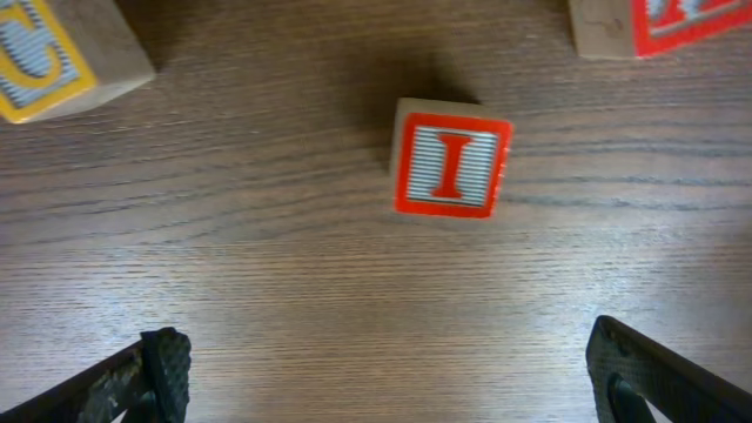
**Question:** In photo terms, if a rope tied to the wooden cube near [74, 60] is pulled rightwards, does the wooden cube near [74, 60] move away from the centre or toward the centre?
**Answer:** toward the centre

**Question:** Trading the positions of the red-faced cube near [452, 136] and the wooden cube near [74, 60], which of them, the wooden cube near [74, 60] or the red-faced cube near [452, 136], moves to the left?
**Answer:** the red-faced cube

